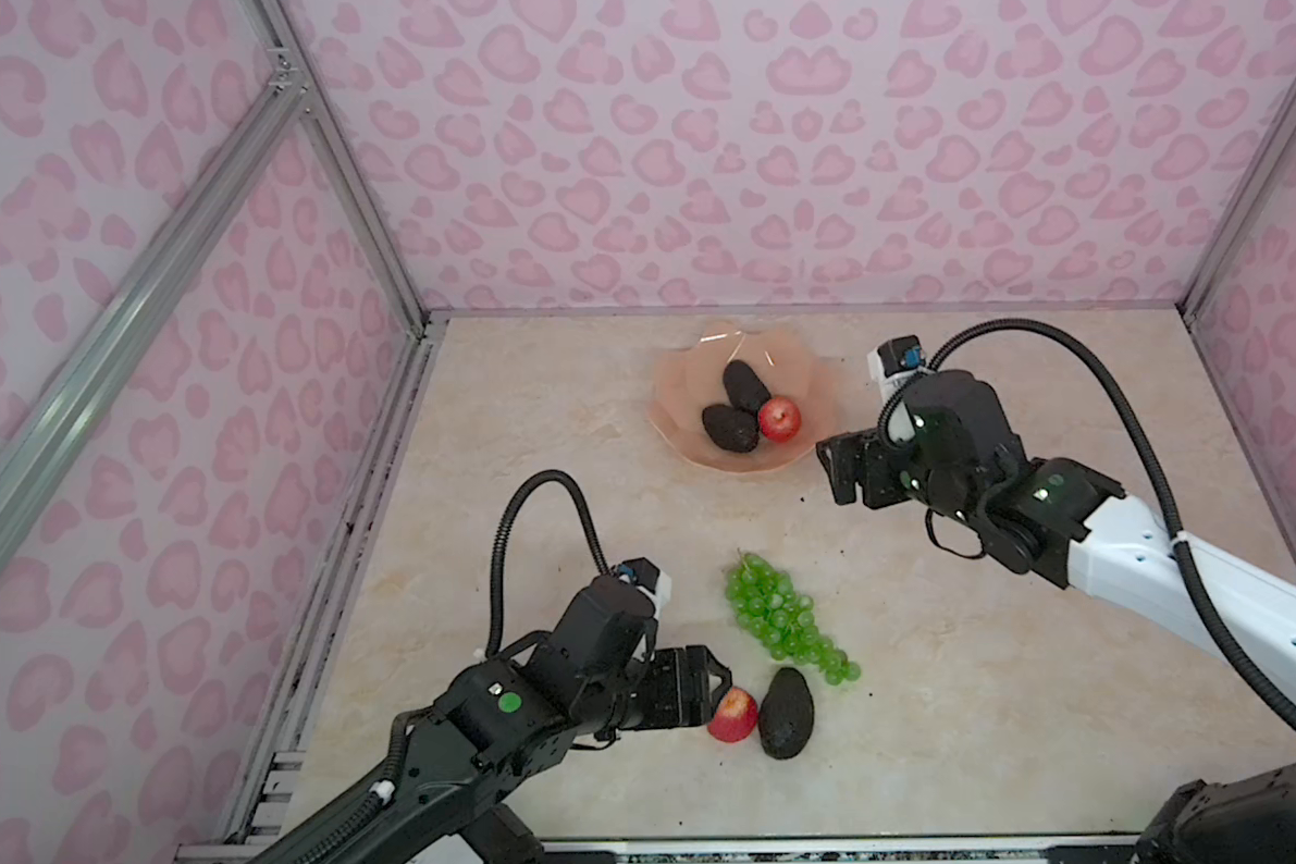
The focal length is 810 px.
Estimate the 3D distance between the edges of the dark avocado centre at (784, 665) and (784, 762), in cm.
9.4
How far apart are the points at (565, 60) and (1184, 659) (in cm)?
97.9
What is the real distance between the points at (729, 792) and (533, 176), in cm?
78.6
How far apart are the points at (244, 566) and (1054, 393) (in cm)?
102.3
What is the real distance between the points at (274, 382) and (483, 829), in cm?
57.3
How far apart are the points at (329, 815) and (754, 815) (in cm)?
43.5
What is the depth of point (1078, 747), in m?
0.833
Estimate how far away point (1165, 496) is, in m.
0.542
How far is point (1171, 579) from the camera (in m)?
0.508
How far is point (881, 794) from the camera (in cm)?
80.9
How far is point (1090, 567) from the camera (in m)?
0.543
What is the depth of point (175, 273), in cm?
73.5
